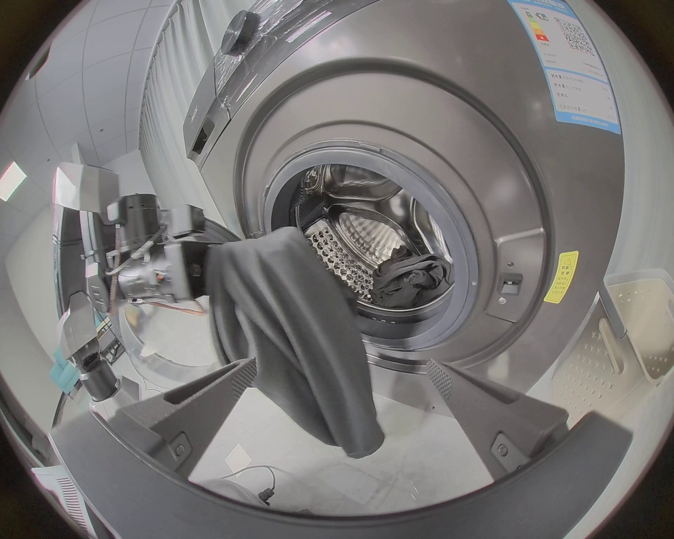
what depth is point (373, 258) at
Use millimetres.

568 millimetres

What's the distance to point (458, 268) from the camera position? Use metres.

0.152 metres

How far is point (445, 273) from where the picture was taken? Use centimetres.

35.2 centimetres

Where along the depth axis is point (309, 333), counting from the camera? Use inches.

5.9 inches

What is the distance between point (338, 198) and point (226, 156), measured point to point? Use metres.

0.340 metres

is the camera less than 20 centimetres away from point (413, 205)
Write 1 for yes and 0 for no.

0

